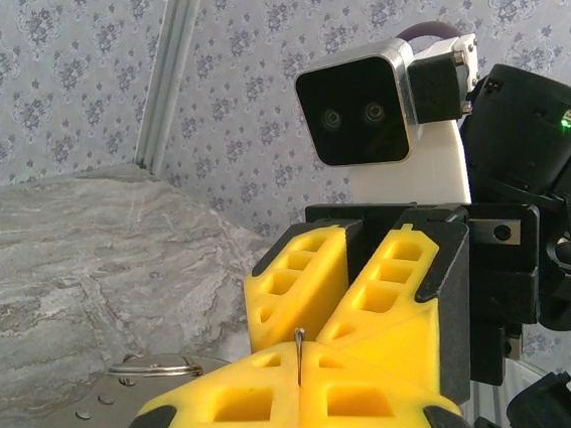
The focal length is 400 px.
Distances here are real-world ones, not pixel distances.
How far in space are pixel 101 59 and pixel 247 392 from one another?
739mm

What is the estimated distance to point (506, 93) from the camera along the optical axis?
0.19 meters

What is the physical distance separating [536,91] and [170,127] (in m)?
0.77

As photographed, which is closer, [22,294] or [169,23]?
[22,294]

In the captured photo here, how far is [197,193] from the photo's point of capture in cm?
86.4

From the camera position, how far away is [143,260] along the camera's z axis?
1.807 feet

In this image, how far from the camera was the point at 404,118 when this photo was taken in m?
0.14

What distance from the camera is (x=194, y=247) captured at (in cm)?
62.2

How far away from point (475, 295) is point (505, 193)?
68 mm

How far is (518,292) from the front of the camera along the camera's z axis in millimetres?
140

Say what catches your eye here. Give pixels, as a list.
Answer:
- keyring (297, 345)

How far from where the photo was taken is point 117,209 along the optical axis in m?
0.64

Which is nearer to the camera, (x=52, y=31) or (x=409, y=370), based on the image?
(x=409, y=370)

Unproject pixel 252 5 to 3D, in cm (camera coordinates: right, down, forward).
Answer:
(-6.0, -37.4, 71.1)

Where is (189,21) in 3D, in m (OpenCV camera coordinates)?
(-0.183, -0.369, 0.761)

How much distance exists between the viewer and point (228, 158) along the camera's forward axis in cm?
81.3

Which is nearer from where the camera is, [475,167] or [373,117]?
[373,117]

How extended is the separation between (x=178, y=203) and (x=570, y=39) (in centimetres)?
66.2
